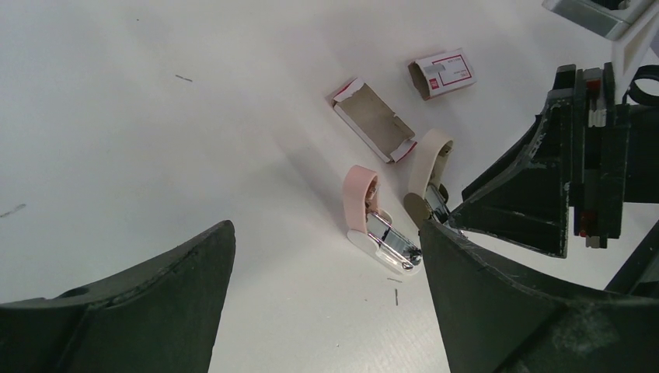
- camera-to-surface at (x=326, y=327) distance: 0.23 m
- straight-line distance the surface at (x=639, y=262) to the surface at (x=210, y=235): 0.45 m
- farther object (the surface at (x=392, y=71) | the surface at (x=210, y=235)): the surface at (x=392, y=71)
- est. distance the surface at (x=75, y=271) to the surface at (x=326, y=327): 0.16 m
- the surface at (x=273, y=261) depth estimate: 0.24 m
- the surface at (x=75, y=271) distance to camera: 0.20 m
- the surface at (x=639, y=262) depth (from camera): 0.36 m
